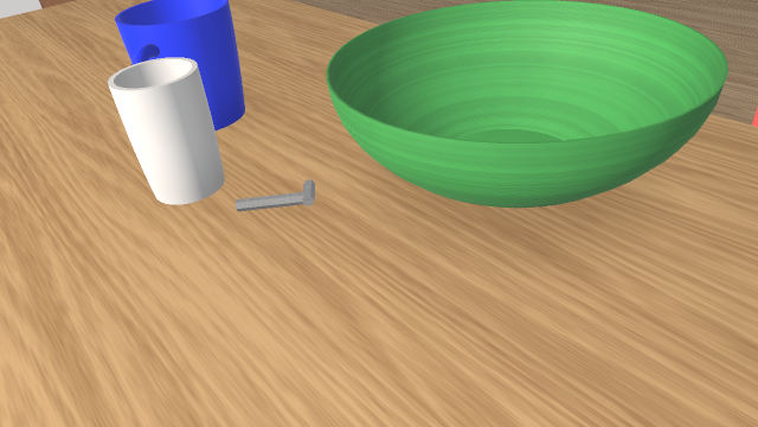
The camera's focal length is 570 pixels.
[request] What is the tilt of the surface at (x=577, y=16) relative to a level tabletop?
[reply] approximately 82 degrees
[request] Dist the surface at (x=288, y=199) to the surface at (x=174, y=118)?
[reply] approximately 8.9 centimeters
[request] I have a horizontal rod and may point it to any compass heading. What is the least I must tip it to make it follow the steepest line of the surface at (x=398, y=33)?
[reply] approximately 81 degrees
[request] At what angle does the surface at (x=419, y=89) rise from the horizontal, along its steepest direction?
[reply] approximately 43 degrees
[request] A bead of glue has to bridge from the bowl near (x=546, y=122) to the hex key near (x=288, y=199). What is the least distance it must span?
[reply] approximately 5.1 centimeters
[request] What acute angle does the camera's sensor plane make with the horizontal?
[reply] approximately 55 degrees
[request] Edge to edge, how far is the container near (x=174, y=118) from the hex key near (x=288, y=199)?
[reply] approximately 3.0 centimeters
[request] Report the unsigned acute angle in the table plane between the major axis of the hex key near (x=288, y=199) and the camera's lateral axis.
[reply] approximately 4 degrees
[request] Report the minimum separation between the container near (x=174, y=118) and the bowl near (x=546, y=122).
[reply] approximately 8.7 centimeters
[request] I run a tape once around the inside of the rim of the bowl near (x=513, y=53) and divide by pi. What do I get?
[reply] approximately 23.2 centimeters
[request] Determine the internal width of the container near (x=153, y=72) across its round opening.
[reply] approximately 5.0 centimeters
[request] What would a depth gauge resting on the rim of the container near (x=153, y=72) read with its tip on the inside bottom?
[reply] approximately 8.3 centimeters
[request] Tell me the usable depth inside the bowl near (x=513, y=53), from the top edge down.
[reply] approximately 7.9 centimeters
